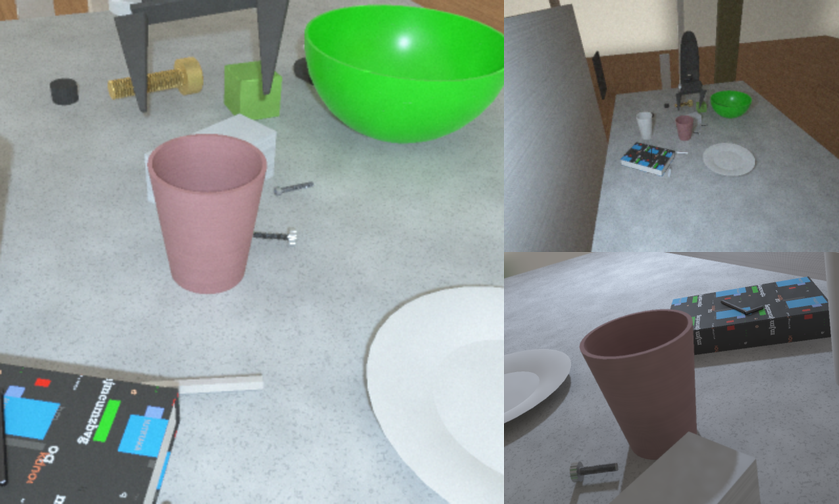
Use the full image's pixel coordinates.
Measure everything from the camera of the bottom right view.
### The spot at pixel [645, 403] from the hex key @ [741, 309], distance?
The hex key @ [741, 309] lies at a distance from the spot at pixel [645, 403] of about 21.1 centimeters.

### Range to the book @ [765, 326]?
The book @ [765, 326] lies at roughly 36.7 centimeters from the camera.

### Depth estimate for the hex key @ [741, 309], please.
In this image, the depth of the hex key @ [741, 309] is roughly 39.1 centimeters.

### Find the distance between the cup @ [647, 377] and the camera.
The cup @ [647, 377] has a depth from the camera of 21.3 centimeters.

### Between the spot at pixel [645, 403] and the spot at pixel [725, 337], what's closest to the camera?
The spot at pixel [645, 403] and the spot at pixel [725, 337] differ in depth, and the closer of them is the spot at pixel [645, 403].

### Depth reading at the bolt @ [581, 471]?
The bolt @ [581, 471] appears at a camera distance of 24.9 centimeters.

